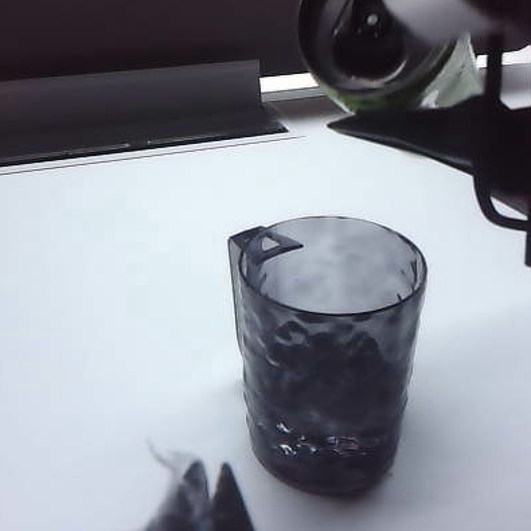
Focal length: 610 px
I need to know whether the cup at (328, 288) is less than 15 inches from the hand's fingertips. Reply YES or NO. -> YES
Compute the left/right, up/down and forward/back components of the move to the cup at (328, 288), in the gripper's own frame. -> right by 1.5 inches, down by 3.3 inches, forward by 7.3 inches
